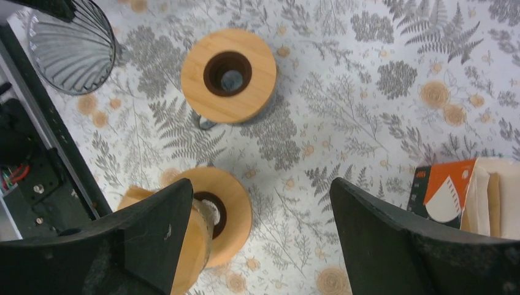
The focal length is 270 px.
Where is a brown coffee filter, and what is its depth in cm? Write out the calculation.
Location: (232, 49)
Opposite edges: (181, 76), (276, 76)
Span in the image = 276 - 181 = 95 px
Real span ~ 12.0 cm
Distance from the camera = focal length * real span / span in the image = 270 * 12.0 / 95 = 34.1 cm
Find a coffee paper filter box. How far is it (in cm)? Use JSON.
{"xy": [465, 195], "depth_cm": 25.9}
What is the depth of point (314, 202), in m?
0.40
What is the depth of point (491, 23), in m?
0.39
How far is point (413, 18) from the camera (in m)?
0.41
